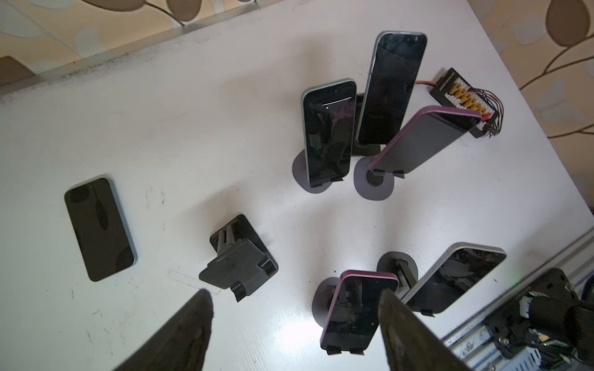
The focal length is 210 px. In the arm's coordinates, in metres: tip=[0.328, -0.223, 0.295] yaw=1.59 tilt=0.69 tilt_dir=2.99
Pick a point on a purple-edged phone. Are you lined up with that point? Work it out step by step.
Purple-edged phone: at (438, 124)
Spot straight below the gripper: (274, 250)
Gap right in the picture ≈ 0.176 m
Gap up in the picture ≈ 0.141 m
Picture right, in the arm's axes = (cos(yaw), sin(yaw)) = (cos(1.59), sin(1.59)) = (-0.019, 1.000)
Picture up, in the arm's axes = (-sin(yaw), cos(yaw)) = (-1.000, -0.019)
Move = gap right * picture right + gap up * picture up = 0.176 * (-0.019, 1.000) + 0.141 * (-1.000, -0.019) = (-0.144, 0.173) m
Goal = tip + move = (0.328, -0.223) + (-0.144, 0.173) = (0.184, -0.050) m
Distance to move = sqrt((-0.144)^2 + 0.173^2) = 0.225 m
Lined up (within 0.02 m)? 0.225 >= 0.02, so no
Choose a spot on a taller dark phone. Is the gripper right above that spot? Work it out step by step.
Taller dark phone: at (100, 231)
Spot straight below the gripper: (274, 250)
Gap right in the picture ≈ -0.283 m
Gap up in the picture ≈ 0.033 m
Picture right, in the arm's axes = (cos(yaw), sin(yaw)) = (cos(1.59), sin(1.59)) = (-0.019, 1.000)
Picture up, in the arm's axes = (-sin(yaw), cos(yaw)) = (-1.000, -0.019)
Move = gap right * picture right + gap up * picture up = -0.283 * (-0.019, 1.000) + 0.033 * (-1.000, -0.019) = (-0.028, -0.284) m
Goal = tip + move = (0.328, -0.223) + (-0.028, -0.284) = (0.300, -0.507) m
Distance to move = sqrt((-0.028)^2 + (-0.284)^2) = 0.285 m
Lined up (within 0.02 m)? 0.285 >= 0.02, so no
